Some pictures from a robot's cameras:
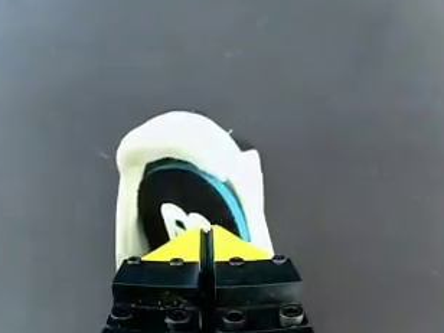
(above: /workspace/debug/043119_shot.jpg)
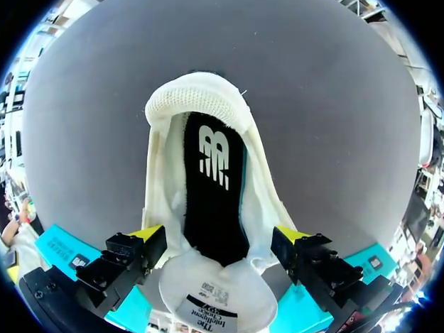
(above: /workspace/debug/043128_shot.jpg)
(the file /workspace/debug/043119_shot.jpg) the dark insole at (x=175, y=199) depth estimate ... 5.7 inches
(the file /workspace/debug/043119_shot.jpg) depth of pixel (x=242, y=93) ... 9.5 inches
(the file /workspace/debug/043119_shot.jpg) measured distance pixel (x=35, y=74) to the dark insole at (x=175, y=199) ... 8.4 inches
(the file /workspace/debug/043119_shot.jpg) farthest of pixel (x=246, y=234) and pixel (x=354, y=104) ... pixel (x=354, y=104)
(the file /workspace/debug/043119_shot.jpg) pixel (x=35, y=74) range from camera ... 9.7 inches
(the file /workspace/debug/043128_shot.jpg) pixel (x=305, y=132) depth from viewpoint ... 6.7 inches
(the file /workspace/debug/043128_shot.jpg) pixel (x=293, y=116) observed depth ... 6.5 inches
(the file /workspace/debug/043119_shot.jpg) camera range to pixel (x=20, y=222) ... 9.1 inches
